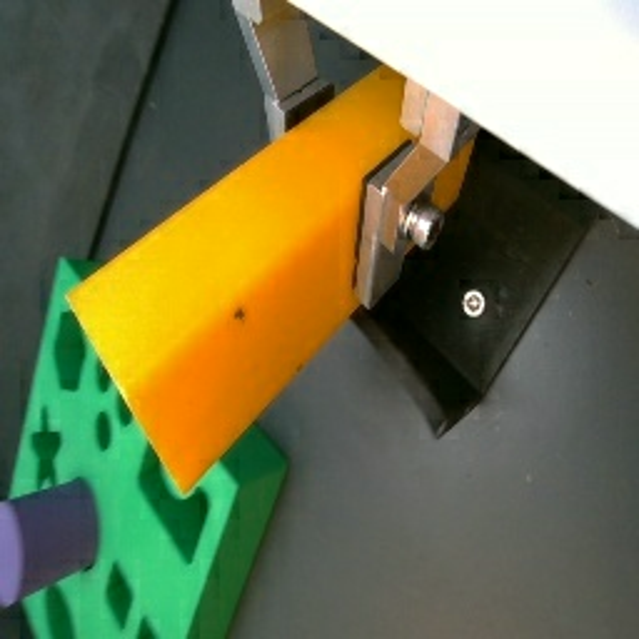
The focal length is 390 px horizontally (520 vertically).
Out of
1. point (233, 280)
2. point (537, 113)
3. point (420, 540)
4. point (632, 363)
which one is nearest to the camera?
point (537, 113)

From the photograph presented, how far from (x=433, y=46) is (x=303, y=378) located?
0.19 meters

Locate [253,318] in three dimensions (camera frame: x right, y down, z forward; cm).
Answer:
(-1.6, -0.1, 11.0)

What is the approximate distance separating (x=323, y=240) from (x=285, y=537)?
0.608ft

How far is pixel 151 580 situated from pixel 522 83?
0.28 meters

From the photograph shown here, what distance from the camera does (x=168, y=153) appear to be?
12.87 inches

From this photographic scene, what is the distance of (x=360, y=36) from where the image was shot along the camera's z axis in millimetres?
80

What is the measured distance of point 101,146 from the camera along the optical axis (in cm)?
34.8

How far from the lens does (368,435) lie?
226 mm

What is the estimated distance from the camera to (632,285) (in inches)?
6.39

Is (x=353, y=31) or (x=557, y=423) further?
(x=557, y=423)

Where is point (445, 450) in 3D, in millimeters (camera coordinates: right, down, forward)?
(69, 50, 202)

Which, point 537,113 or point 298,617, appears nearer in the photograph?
point 537,113

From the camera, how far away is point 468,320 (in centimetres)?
19.1

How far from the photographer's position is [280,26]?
4.94 inches

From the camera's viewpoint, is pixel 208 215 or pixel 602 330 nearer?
pixel 208 215

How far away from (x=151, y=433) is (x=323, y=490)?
0.527ft

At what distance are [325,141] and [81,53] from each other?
0.973ft

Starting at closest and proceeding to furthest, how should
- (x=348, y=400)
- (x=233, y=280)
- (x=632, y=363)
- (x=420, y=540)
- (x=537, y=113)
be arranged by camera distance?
(x=537, y=113) → (x=233, y=280) → (x=632, y=363) → (x=420, y=540) → (x=348, y=400)

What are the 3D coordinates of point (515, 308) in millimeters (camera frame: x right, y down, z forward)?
(94, -5, 180)

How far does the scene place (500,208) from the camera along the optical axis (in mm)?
184

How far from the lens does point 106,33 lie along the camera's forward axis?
12.55 inches

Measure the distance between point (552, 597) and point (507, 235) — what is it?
0.13 meters
